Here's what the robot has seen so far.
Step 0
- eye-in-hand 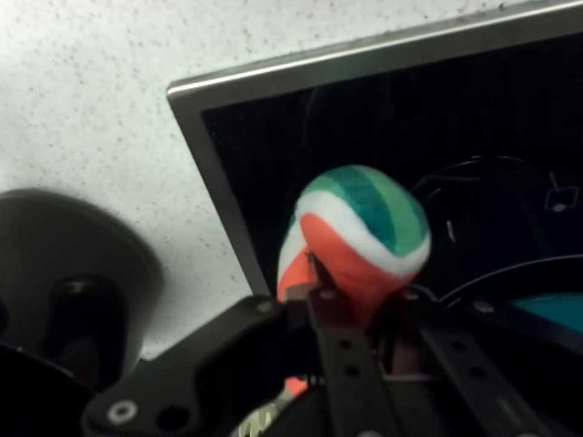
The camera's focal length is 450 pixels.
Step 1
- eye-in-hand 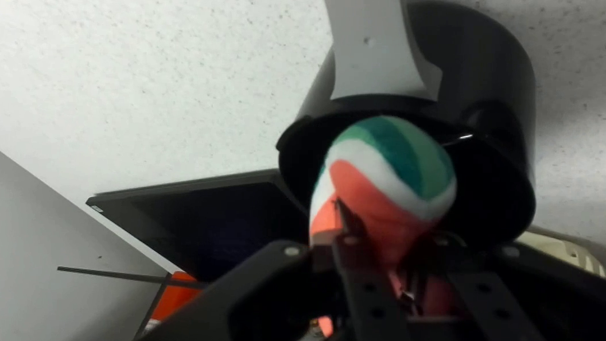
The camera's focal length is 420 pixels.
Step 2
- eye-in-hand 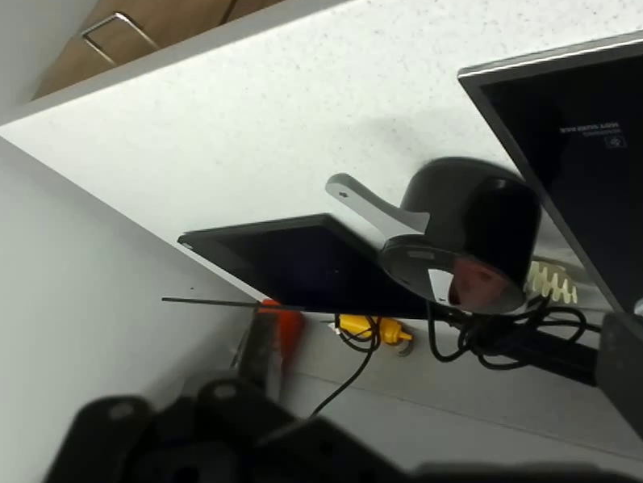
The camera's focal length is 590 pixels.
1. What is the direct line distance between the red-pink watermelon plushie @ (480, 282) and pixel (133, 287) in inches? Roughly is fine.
29 inches
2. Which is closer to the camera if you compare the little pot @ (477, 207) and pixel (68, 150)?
the little pot @ (477, 207)
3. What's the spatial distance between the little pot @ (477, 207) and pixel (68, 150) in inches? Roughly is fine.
22 inches
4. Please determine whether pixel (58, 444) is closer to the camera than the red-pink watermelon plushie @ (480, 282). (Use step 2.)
no
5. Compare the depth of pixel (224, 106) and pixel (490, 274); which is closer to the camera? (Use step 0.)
pixel (224, 106)
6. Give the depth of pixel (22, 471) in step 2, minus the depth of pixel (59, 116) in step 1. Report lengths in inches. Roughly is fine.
19 inches
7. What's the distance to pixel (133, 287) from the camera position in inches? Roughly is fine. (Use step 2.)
41 inches
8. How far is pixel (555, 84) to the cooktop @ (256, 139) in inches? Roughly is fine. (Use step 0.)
4 inches
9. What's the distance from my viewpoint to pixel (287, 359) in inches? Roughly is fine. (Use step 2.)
44 inches
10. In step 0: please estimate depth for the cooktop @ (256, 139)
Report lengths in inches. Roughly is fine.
7 inches
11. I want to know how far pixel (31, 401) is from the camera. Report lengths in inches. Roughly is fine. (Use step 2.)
36 inches
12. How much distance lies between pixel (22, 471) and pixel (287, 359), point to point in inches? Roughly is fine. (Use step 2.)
18 inches
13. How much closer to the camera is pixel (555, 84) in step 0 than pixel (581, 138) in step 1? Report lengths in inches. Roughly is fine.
3 inches
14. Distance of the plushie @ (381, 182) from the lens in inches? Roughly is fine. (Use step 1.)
5 inches
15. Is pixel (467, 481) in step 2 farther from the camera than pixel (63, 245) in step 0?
no
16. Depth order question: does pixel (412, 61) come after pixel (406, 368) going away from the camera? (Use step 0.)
yes
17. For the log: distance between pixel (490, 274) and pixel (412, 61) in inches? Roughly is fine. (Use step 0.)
5 inches
